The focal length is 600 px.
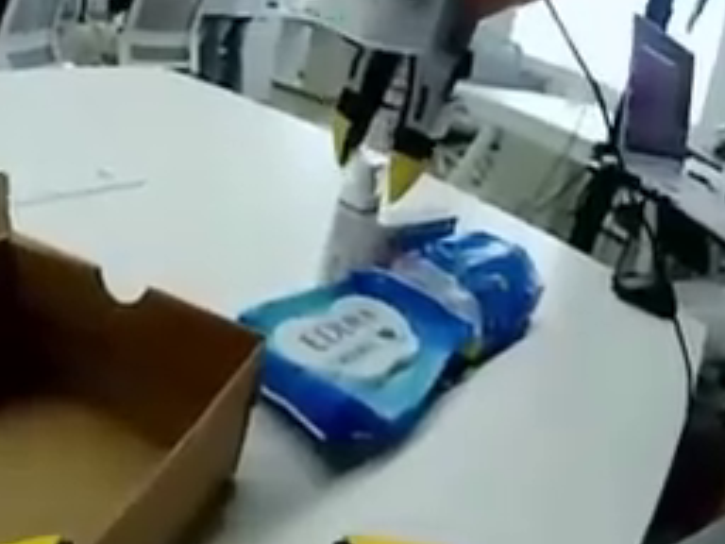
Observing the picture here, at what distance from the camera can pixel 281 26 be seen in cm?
472.7

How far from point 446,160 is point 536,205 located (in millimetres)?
1284

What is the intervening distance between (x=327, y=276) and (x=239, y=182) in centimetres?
24.5

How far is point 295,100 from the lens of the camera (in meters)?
4.664

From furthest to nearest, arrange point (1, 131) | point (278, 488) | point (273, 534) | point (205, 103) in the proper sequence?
point (205, 103) → point (1, 131) → point (278, 488) → point (273, 534)

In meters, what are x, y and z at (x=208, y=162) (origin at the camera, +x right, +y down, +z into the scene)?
(-0.188, -0.136, 0.716)

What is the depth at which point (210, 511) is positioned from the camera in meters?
0.270

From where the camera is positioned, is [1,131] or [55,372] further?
[1,131]

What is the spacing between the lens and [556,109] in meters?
2.780

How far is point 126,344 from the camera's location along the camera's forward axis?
0.896 ft

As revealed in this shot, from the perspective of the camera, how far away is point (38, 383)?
297mm

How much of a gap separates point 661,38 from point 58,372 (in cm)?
105.8

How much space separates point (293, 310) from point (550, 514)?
21.5cm

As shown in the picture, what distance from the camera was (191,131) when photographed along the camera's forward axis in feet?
2.661

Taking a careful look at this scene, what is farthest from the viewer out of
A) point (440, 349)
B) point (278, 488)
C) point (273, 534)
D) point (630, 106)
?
point (630, 106)

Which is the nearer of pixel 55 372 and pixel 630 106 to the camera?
pixel 55 372

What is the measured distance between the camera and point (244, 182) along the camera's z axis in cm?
68.5

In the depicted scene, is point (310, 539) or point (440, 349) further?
point (440, 349)

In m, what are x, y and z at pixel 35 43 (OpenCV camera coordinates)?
(-1.440, -1.074, 2.301)

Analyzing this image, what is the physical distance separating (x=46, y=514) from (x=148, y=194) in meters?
0.410

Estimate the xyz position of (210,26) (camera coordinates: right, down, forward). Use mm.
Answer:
(-937, -1635, 3651)

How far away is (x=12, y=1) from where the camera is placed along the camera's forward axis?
2023mm

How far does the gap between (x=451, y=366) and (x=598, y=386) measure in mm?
158
